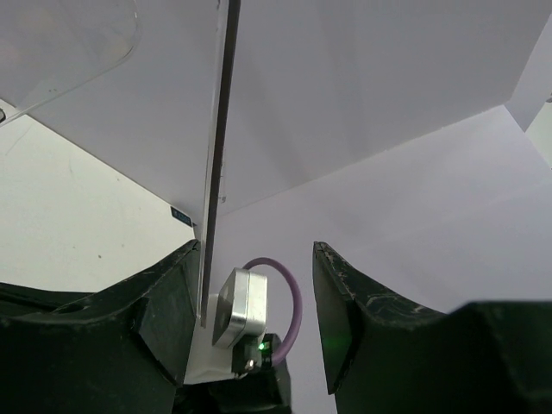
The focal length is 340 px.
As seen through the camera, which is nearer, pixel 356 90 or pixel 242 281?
pixel 242 281

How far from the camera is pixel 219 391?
255mm

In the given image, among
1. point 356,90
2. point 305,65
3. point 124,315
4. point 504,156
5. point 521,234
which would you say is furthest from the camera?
point 504,156

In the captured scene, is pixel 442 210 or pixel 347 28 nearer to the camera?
pixel 347 28

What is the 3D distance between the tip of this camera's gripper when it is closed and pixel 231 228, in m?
0.902

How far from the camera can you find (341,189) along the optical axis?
0.969 meters

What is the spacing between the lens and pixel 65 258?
51.8 centimetres

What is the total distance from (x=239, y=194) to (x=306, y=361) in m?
0.483

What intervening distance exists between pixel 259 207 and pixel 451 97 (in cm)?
59.0

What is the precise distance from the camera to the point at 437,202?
86.9cm

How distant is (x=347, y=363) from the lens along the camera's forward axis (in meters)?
0.076

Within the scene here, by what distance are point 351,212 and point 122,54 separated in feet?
2.190

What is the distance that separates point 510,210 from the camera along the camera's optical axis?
2.640 feet

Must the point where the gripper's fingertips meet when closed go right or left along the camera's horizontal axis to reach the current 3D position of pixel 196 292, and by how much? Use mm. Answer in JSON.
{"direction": "left", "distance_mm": 23}

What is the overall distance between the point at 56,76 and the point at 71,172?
0.165m

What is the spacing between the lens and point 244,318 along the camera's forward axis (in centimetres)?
20.0

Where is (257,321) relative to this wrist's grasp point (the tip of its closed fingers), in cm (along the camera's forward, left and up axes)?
(5.3, 0.2, -5.0)

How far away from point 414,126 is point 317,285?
89.8cm

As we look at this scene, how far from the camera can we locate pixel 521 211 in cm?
79.5

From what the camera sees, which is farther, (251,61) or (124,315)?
(251,61)

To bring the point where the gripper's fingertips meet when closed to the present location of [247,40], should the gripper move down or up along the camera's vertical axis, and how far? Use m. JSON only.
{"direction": "up", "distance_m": 0.295}

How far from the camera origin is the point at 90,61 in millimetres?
507

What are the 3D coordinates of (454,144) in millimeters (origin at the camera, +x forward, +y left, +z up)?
(904, -499, 177)

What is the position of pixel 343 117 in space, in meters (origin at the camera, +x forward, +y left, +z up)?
(0.797, -0.175, 0.218)

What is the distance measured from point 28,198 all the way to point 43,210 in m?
0.027

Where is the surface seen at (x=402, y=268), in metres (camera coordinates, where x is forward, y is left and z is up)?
(0.846, -0.333, -0.146)

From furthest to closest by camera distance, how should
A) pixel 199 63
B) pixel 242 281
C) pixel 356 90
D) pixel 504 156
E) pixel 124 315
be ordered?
pixel 504 156, pixel 356 90, pixel 199 63, pixel 242 281, pixel 124 315
